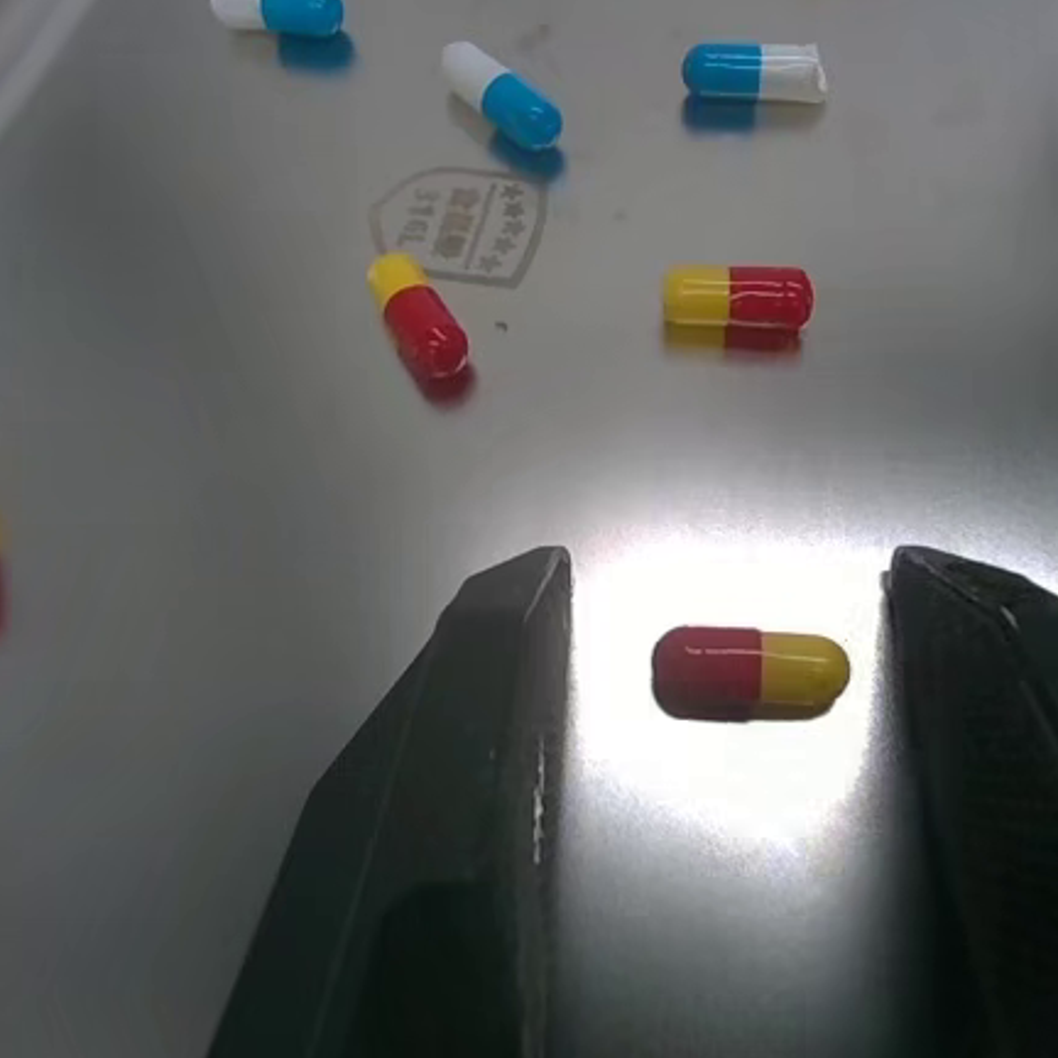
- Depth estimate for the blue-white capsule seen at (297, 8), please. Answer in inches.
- Close to 5.6 in.
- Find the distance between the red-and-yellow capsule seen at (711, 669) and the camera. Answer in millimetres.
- It's about 97 mm away.
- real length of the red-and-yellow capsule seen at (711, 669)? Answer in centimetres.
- I'd put the red-and-yellow capsule seen at (711, 669) at 2.0 cm.
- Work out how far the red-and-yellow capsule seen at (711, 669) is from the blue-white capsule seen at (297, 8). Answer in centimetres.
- My estimate is 11.7 cm.
